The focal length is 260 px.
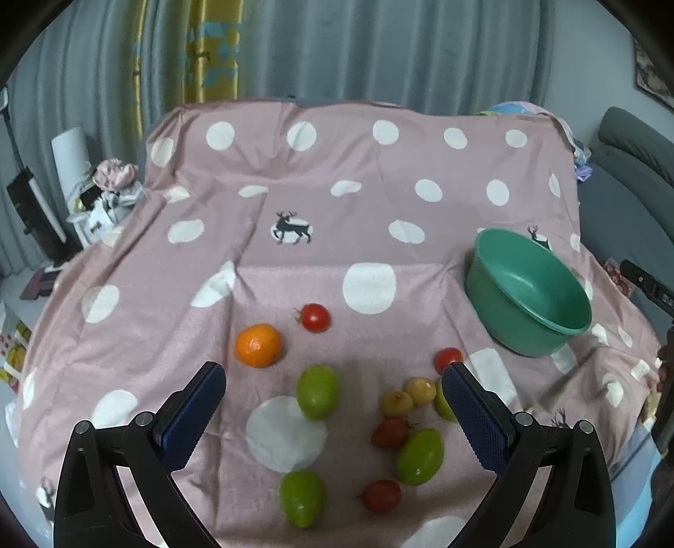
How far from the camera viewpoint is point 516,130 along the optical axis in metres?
0.499

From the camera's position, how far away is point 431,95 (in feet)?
2.743

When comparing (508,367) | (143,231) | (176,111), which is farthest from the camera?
(176,111)

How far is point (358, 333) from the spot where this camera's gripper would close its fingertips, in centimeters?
15.1

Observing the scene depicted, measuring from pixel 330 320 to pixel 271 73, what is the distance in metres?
0.909

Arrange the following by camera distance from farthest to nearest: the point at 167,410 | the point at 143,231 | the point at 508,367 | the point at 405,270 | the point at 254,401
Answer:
the point at 143,231 → the point at 405,270 → the point at 508,367 → the point at 254,401 → the point at 167,410

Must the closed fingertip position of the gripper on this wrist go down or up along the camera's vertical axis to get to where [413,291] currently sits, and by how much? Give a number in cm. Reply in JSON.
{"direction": "up", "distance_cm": 3.1}

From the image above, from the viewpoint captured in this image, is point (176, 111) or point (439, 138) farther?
point (439, 138)

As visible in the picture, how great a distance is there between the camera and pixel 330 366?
0.246 metres

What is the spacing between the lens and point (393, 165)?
558mm

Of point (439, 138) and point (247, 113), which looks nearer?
point (247, 113)

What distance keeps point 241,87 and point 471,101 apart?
0.973 meters

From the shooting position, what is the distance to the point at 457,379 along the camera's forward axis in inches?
3.60

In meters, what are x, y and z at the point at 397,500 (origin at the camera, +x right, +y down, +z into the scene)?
(0.045, 0.153, 0.137)

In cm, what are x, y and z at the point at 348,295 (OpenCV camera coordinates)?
(1.6, 0.9, 30.9)

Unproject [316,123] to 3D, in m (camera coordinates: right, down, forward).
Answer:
(-0.042, -0.374, 0.505)

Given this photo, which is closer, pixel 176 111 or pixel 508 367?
pixel 508 367

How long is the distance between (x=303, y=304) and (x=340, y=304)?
0.143 feet

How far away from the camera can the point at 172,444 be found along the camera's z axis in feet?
0.179

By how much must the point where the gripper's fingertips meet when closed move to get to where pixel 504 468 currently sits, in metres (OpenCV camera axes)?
(0.047, 0.015, -0.083)

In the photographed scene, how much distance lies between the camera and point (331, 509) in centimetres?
14.5

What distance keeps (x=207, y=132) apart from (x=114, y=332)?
18.66 inches

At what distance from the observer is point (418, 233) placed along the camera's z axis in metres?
0.439

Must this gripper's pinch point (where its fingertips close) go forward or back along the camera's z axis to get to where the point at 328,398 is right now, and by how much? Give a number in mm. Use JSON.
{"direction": "forward", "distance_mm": 61}

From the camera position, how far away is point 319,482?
0.478 feet

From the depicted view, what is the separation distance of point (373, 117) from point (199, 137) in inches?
16.39

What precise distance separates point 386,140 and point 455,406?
2.007 ft
